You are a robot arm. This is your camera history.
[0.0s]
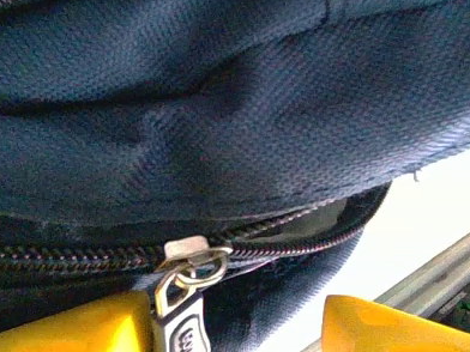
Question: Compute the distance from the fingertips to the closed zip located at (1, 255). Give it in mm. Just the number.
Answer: 46

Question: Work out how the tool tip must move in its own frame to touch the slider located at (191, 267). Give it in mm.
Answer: left: 8, then up: 14, then back: 2

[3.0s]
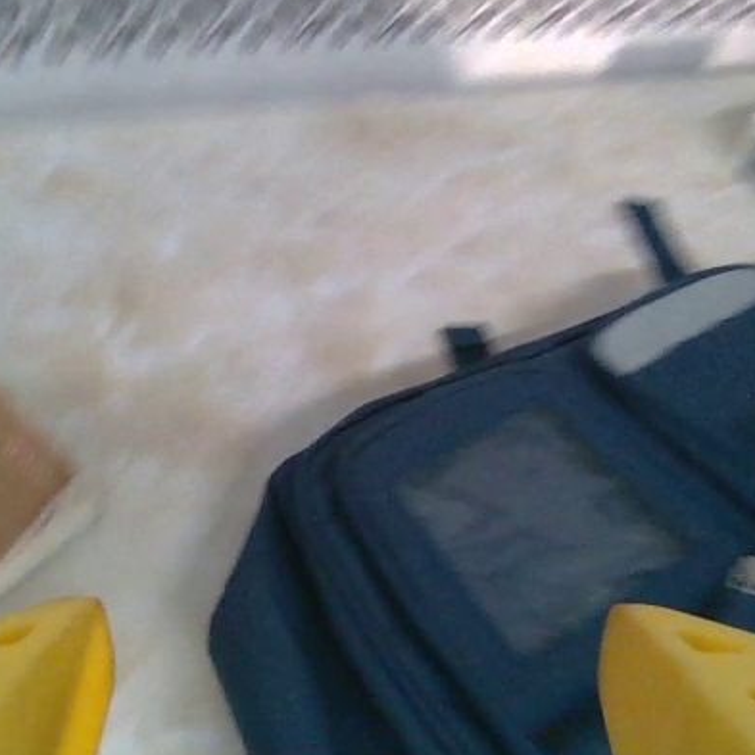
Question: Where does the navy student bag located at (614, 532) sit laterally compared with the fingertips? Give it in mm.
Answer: right: 96

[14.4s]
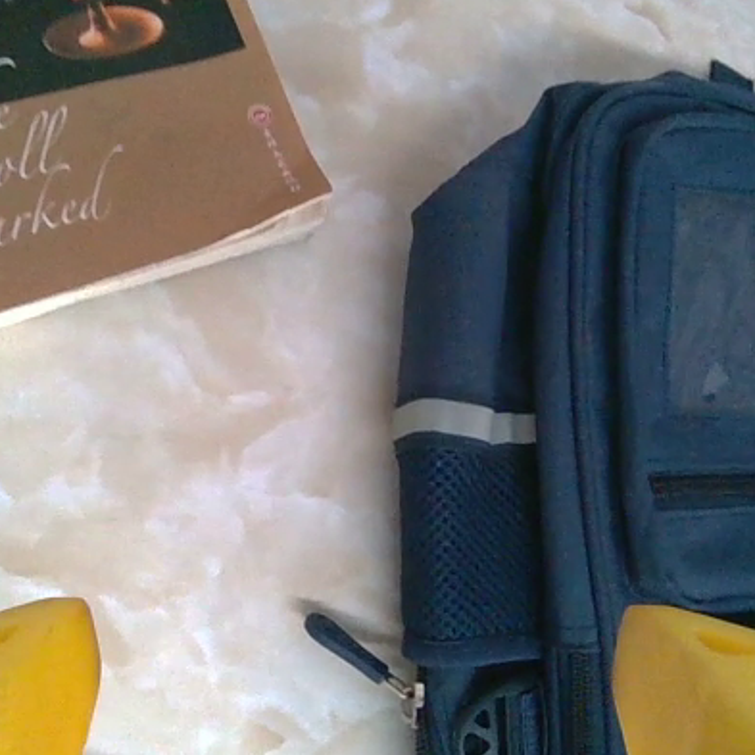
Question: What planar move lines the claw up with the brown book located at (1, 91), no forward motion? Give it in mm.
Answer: left: 109, then up: 47

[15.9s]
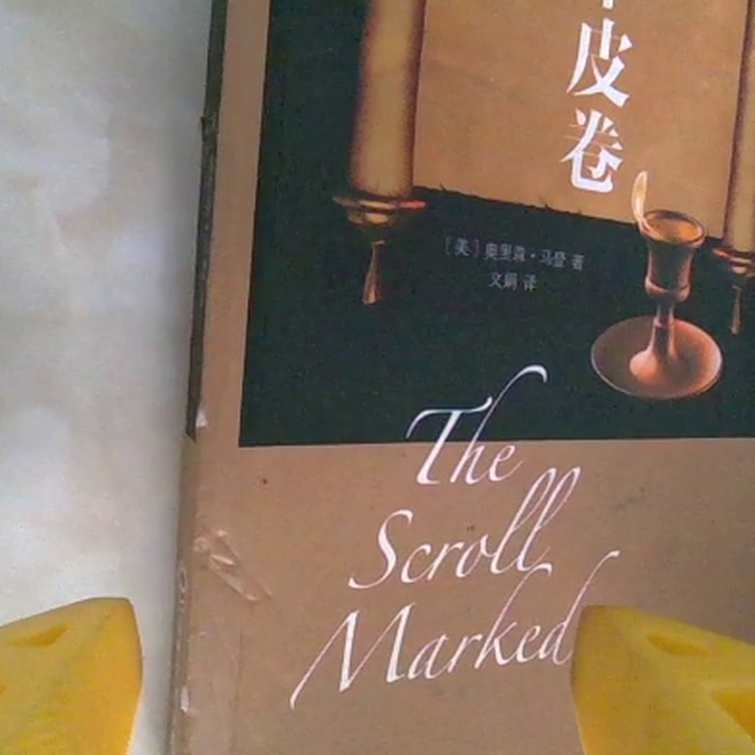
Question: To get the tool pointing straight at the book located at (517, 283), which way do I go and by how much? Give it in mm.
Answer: right: 29, then up: 25

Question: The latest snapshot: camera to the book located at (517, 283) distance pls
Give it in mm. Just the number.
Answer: 138

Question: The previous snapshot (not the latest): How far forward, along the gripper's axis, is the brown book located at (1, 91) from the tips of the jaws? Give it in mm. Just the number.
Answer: 173

